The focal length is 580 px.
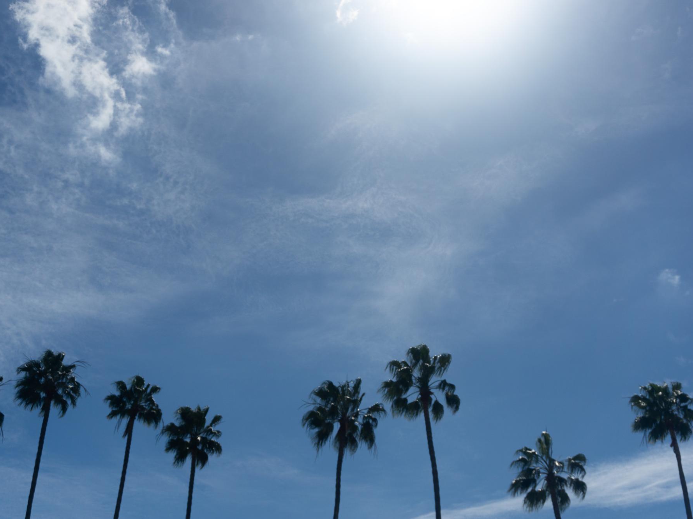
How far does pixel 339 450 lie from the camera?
40.5 metres

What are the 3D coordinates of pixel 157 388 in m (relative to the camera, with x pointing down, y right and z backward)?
(10.79, -15.81, -48.22)

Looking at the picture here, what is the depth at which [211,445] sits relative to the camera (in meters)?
46.3

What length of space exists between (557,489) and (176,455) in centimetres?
2913

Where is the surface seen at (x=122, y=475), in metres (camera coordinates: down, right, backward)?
(17.11, -17.64, -45.57)

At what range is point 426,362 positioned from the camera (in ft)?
132

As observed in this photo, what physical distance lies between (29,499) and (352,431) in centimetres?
2465

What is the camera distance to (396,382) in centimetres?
3984

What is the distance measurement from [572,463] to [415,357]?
48.2ft

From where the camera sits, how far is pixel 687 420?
43.0 metres

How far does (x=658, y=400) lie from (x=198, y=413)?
119ft

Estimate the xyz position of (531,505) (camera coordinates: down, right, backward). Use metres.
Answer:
(18.02, 13.48, -41.91)

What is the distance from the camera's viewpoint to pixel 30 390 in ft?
146

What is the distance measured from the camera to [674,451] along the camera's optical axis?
141ft

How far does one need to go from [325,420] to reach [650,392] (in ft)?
83.8

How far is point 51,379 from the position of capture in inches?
1784

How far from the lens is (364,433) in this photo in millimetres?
40951

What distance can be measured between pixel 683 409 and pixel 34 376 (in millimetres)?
50070
